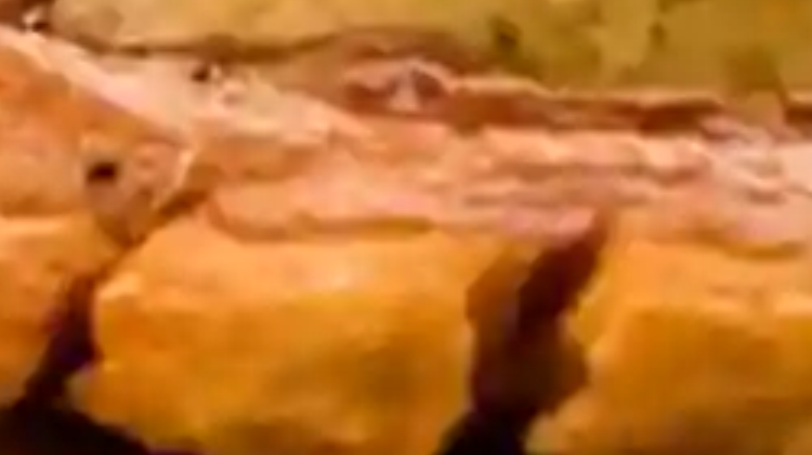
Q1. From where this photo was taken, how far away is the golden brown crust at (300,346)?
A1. 42.4 centimeters

